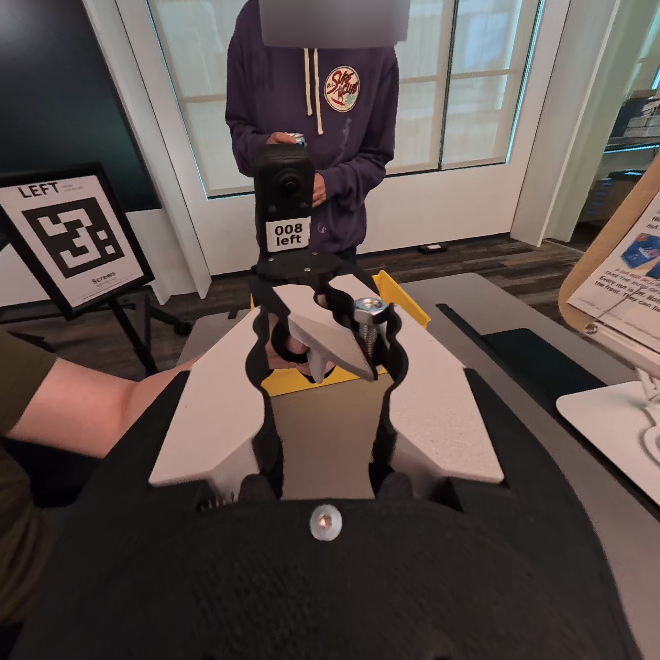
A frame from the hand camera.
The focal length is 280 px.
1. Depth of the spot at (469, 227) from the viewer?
3.041 m
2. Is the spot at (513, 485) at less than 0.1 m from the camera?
yep
